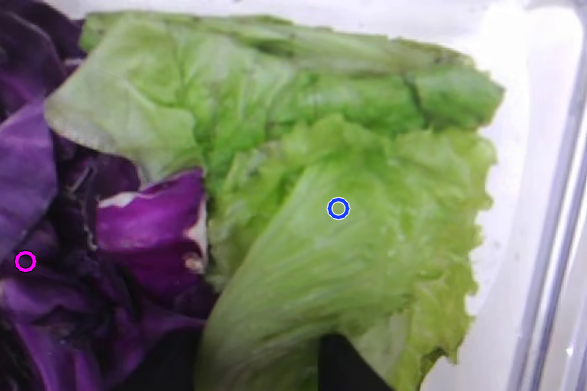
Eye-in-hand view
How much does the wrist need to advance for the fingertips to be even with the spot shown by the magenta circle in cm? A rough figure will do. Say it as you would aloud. Two centimetres.
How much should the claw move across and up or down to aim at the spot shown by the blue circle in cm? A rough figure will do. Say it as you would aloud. Two centimetres to the right, four centimetres up.
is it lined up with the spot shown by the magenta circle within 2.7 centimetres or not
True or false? False.
